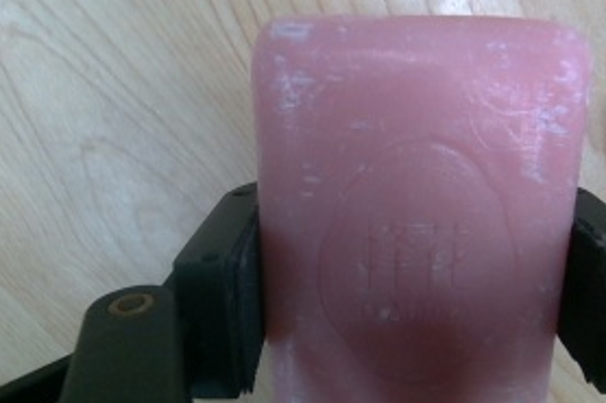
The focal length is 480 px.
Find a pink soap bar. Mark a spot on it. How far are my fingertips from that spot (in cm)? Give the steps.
Where the fingertips would meet: pixel (413, 227), depth ≈ 11.2 cm
Pink soap bar: pixel (419, 110), depth ≈ 6.7 cm
Forward = object depth - fingertip depth = 6.7 - 11.2 = -4.5 cm
Right of the fingertips ≈ -0.3 cm
Down from the fingertips ≈ -1.9 cm
Total distance = √(forward² + right² + down²) = √((-4.5)² + (-0.3)² + (-1.9)²) = 4.9 cm
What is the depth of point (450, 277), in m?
0.07
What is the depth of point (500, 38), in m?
0.07
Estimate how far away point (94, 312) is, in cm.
6.5
